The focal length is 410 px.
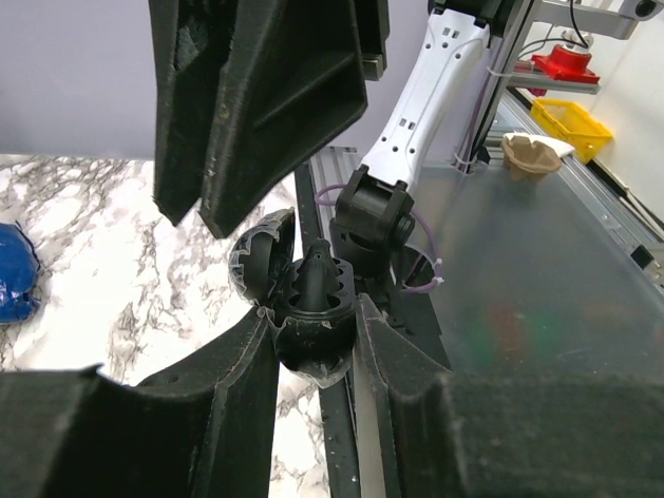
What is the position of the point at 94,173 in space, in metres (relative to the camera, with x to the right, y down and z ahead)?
(-0.367, -0.117, 0.637)

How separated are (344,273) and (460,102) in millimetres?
672

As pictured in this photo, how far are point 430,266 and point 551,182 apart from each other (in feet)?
1.314

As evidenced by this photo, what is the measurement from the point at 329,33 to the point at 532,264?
577 millimetres

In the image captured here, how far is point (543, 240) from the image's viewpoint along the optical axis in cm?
67.1

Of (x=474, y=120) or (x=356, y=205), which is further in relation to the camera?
(x=474, y=120)

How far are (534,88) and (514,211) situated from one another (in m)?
0.661

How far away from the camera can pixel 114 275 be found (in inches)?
19.76

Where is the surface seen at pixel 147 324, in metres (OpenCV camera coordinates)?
(-0.206, 0.084, 0.460)

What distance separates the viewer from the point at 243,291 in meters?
0.111

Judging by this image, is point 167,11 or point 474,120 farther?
point 474,120

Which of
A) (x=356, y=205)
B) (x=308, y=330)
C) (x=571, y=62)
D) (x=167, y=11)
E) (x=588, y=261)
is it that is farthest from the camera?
(x=571, y=62)

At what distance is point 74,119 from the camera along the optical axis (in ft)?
2.178

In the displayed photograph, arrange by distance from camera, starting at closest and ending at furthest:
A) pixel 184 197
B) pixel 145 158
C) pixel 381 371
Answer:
pixel 381 371 < pixel 184 197 < pixel 145 158

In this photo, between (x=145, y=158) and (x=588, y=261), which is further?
(x=145, y=158)

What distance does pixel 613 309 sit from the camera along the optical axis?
57.9 cm

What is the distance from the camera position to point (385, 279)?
21.38 inches

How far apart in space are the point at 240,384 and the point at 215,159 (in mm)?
75

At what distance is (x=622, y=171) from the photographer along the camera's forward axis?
2.356 meters

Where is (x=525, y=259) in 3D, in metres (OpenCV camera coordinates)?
(0.298, 0.015, 0.631)

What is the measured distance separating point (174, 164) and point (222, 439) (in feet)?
0.340

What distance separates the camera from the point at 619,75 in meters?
2.365

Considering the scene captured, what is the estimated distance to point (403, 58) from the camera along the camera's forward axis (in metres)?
0.671
